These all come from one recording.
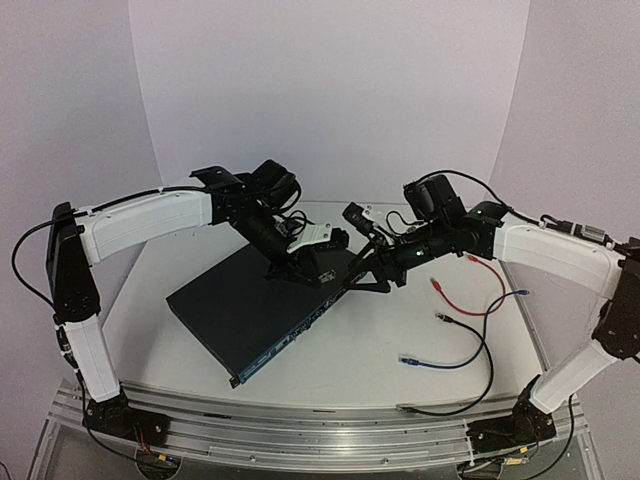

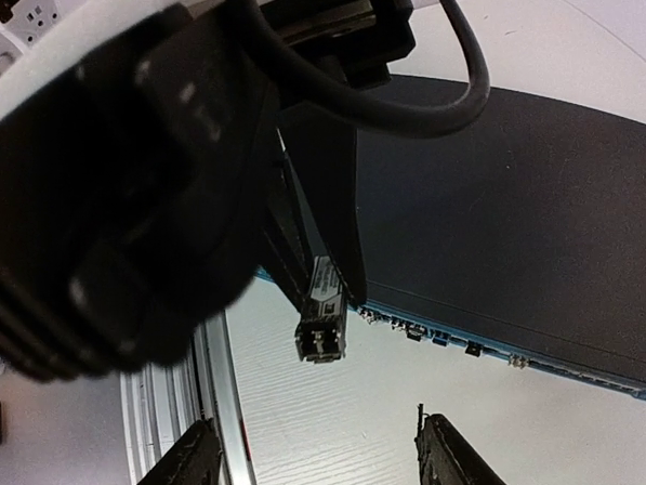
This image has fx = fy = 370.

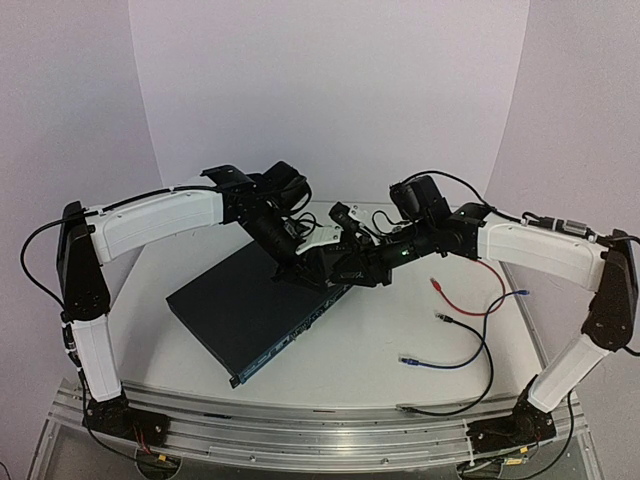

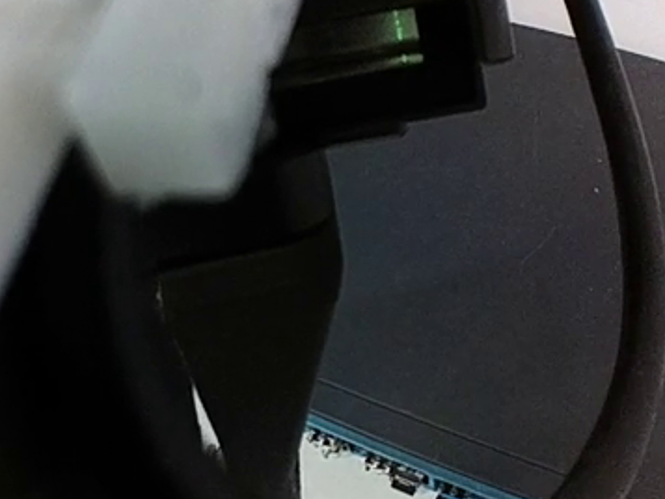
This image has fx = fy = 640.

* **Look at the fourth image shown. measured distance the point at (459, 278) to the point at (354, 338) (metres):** 0.060
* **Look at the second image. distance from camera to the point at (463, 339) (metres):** 0.268
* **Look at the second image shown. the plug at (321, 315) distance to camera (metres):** 0.111
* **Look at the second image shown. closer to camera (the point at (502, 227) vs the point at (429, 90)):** point at (502, 227)
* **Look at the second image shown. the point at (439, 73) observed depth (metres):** 0.474
